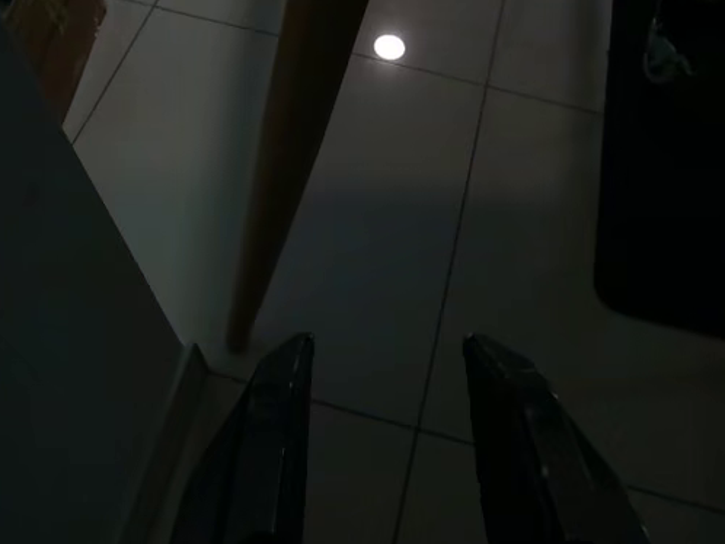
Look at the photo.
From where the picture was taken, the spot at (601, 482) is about 7 cm away.
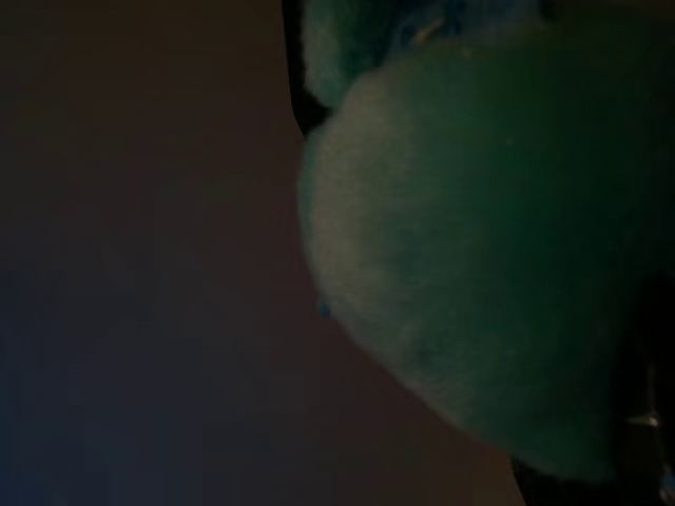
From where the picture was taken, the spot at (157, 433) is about 38 cm away.
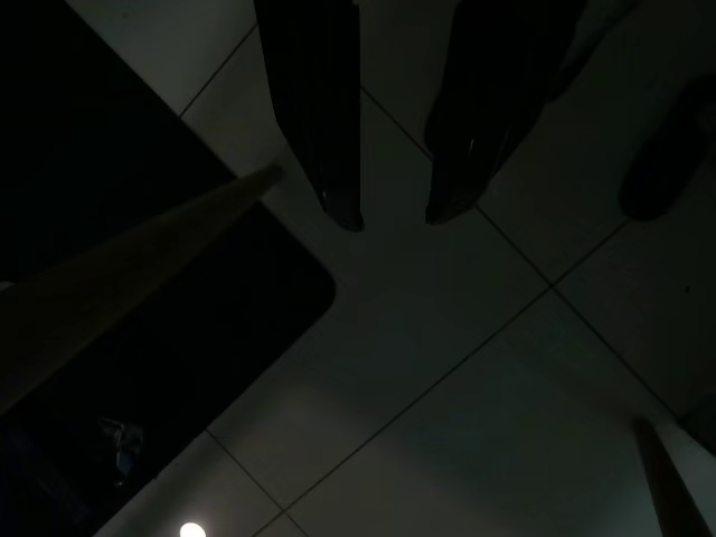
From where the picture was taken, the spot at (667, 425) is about 68 cm away.
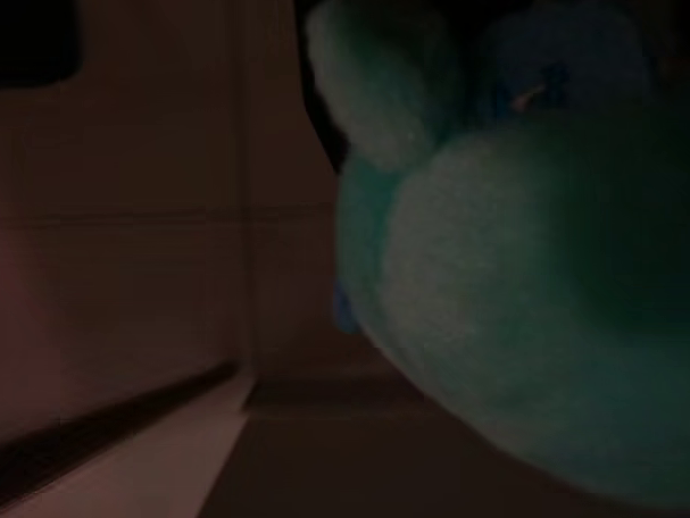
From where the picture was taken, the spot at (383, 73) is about 6 cm away.
